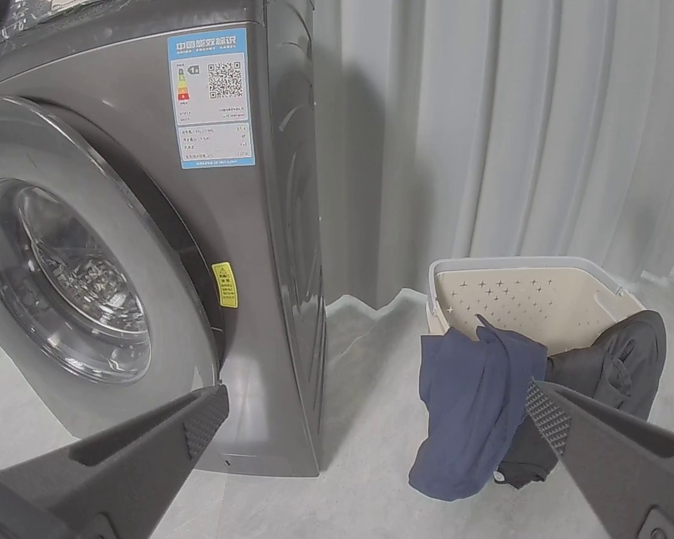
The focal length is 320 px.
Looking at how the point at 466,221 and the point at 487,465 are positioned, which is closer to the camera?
the point at 487,465

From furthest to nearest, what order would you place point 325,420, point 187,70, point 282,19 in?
1. point 325,420
2. point 282,19
3. point 187,70

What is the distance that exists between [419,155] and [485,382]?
2.133 ft

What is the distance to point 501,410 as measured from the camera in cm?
37.1

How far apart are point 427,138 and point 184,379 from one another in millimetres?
774

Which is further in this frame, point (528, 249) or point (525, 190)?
point (528, 249)

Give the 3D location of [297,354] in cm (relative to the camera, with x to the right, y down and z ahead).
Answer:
(-5.1, 10.9, 40.7)

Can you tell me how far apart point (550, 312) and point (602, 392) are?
0.302 metres

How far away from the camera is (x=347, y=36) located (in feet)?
2.117

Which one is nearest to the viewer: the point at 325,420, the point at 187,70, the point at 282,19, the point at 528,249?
the point at 187,70

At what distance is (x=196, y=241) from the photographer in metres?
0.295

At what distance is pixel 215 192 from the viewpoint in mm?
268

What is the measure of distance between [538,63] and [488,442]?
838mm

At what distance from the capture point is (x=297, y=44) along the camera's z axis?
35.6 cm

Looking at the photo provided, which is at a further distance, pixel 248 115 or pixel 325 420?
pixel 325 420

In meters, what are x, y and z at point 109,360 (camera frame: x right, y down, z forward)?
(-0.342, 0.143, 0.426)

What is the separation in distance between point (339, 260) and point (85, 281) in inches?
26.42

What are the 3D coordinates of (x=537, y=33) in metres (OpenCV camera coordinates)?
(0.491, -0.576, 0.560)

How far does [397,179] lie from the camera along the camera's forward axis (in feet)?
2.574

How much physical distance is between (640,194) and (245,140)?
4.295ft

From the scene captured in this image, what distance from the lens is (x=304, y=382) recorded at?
459 millimetres

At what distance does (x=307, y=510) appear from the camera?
0.531 metres

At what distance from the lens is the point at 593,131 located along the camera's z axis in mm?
688
